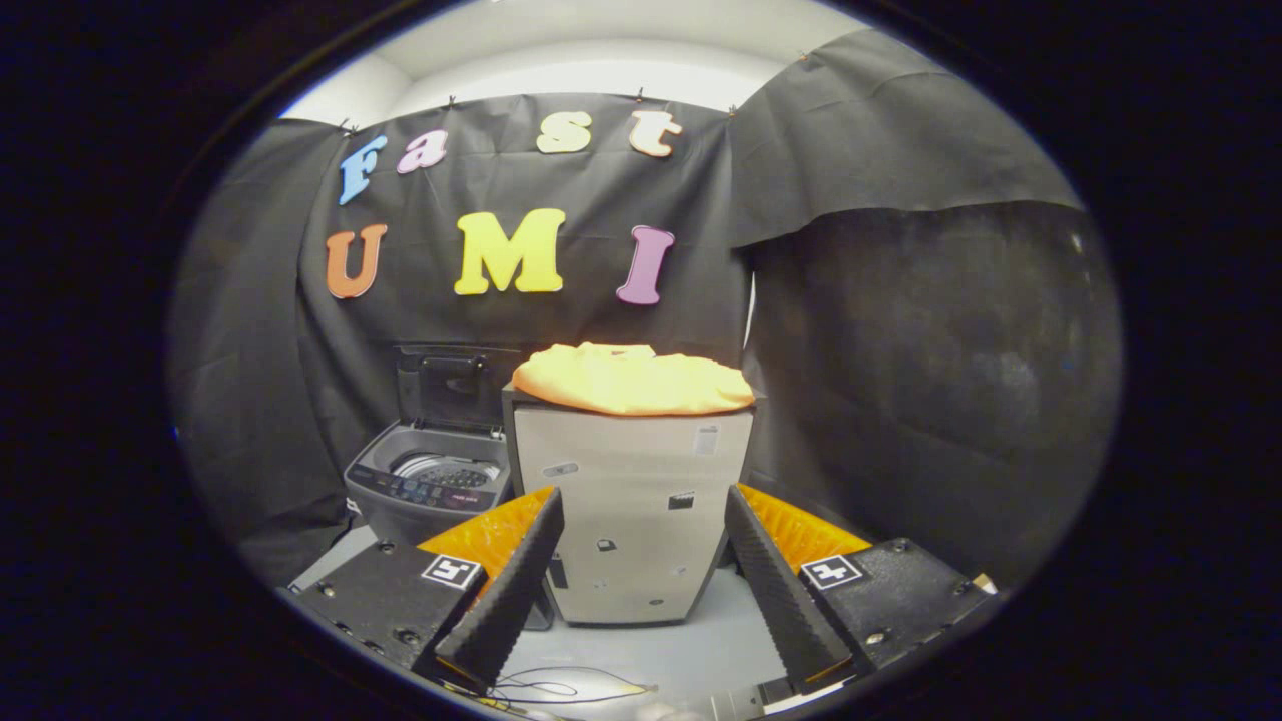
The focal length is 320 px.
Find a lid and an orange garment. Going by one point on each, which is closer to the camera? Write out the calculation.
Lid: at (452, 377), depth ≈ 65.6 cm
Orange garment: at (607, 379), depth ≈ 45.8 cm
Depths: 45.8 < 65.6
Closer to the camera: orange garment
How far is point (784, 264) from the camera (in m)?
0.805
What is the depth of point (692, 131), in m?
0.873
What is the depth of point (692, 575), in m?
0.498
